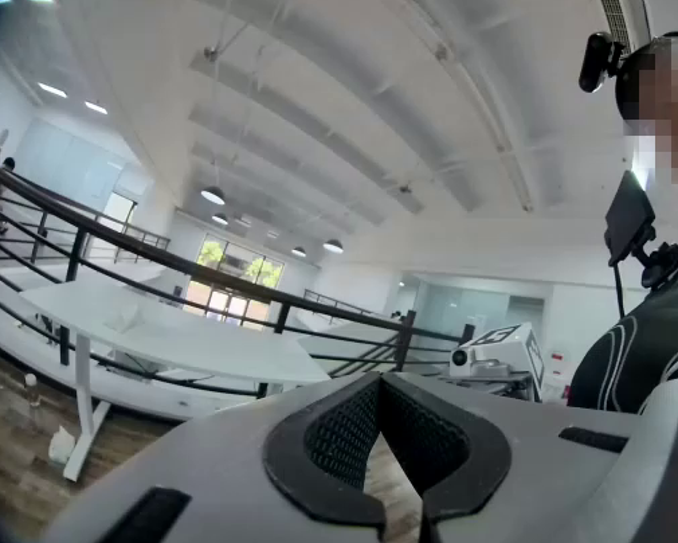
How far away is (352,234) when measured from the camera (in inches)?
277.24

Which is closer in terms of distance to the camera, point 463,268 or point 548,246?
point 548,246

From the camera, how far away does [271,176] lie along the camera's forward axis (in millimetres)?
5301

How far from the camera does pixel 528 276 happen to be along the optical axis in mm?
2650

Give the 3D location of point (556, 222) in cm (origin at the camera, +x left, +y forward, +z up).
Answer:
(-394.3, 240.5, 95.2)

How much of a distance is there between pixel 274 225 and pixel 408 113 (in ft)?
18.996

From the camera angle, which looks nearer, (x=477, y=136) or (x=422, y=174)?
(x=477, y=136)

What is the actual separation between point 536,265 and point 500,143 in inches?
88.06

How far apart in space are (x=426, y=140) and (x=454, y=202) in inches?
64.59

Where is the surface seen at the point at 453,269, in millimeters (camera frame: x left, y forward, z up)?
(-2443, 3924, 49)

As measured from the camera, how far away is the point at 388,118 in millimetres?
2592

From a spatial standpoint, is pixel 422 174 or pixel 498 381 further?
pixel 422 174

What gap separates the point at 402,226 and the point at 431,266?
1659 mm

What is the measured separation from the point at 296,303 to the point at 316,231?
6067 millimetres

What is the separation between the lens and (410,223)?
527.5cm

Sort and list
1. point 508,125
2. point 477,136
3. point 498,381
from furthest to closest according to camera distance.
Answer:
point 477,136 > point 508,125 > point 498,381

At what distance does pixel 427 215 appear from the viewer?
4.813 meters

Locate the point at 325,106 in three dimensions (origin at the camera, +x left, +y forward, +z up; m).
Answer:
(0.330, 2.999, 2.839)

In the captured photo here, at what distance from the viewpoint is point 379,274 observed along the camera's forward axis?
19.698ft

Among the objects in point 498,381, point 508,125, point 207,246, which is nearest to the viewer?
point 498,381

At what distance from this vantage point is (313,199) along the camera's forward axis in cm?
582.2

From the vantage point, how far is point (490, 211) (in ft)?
11.465

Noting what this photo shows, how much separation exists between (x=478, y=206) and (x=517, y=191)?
3.945ft
